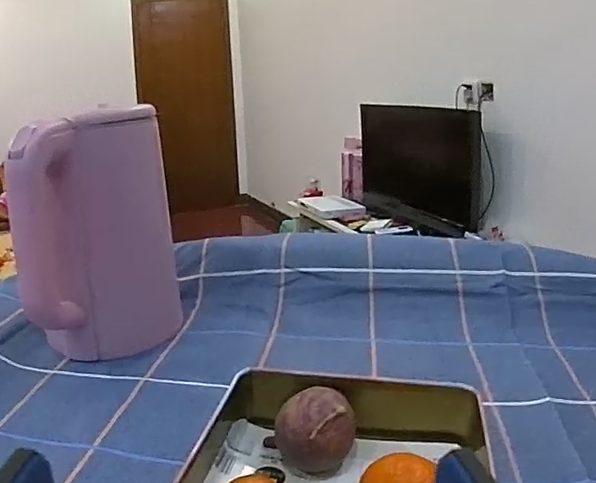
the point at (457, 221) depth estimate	1.748 metres
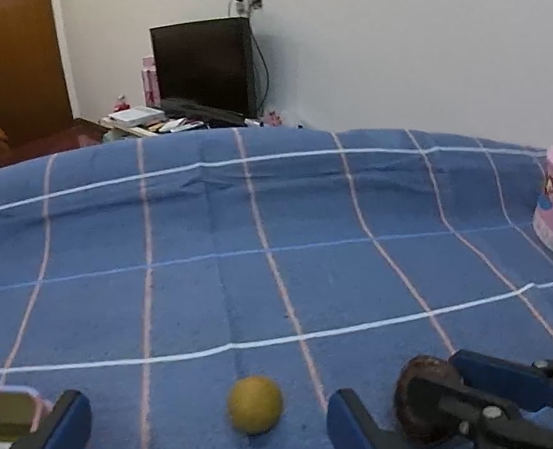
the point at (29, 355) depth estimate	0.185 metres
